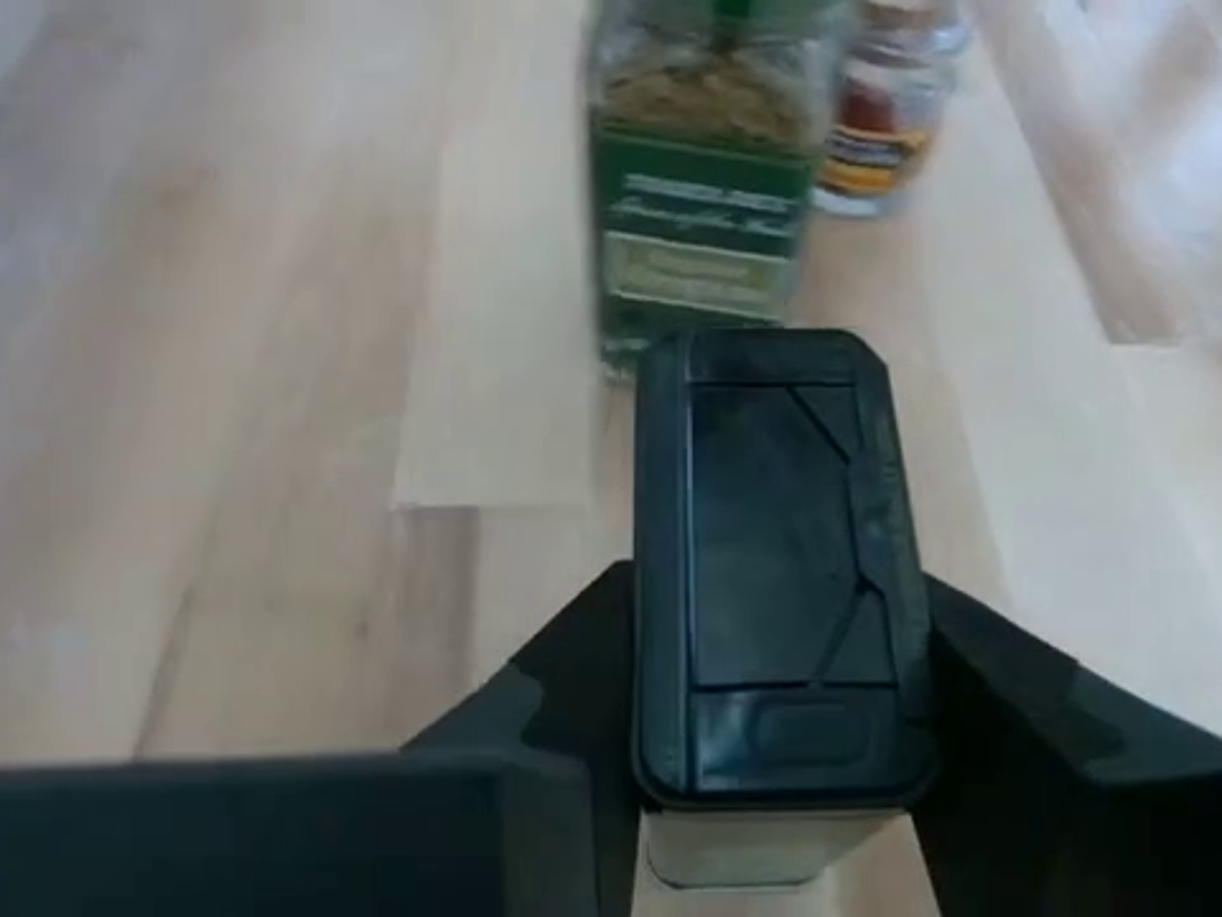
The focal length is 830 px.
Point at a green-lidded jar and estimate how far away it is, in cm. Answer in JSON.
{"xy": [711, 67], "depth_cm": 12.3}
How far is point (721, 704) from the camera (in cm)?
7.7
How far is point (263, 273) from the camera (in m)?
0.21
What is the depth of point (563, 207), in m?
0.23
